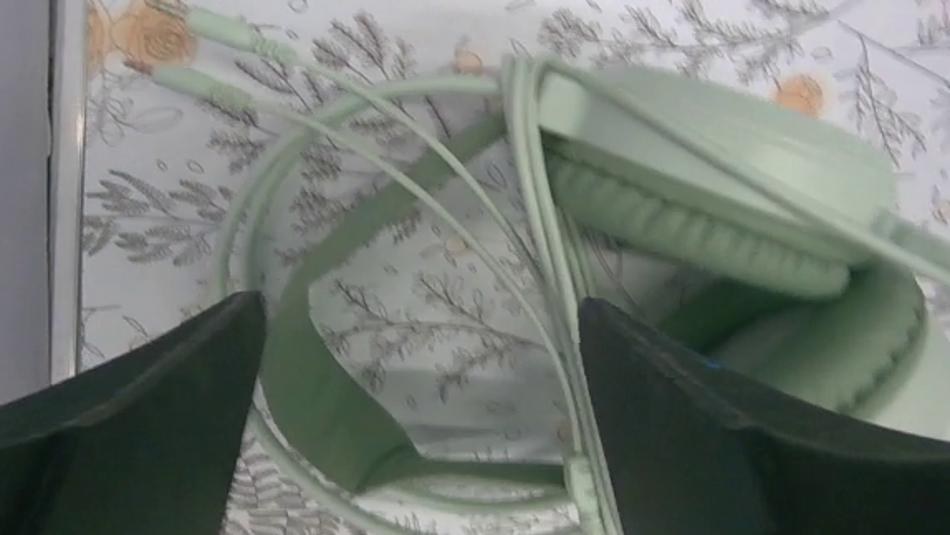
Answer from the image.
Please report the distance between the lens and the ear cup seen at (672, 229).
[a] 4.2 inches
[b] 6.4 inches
[b] 6.4 inches
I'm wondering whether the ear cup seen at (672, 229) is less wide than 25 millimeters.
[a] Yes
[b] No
[a] Yes
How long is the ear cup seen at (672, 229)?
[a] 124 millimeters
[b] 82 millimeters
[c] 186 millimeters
[b] 82 millimeters
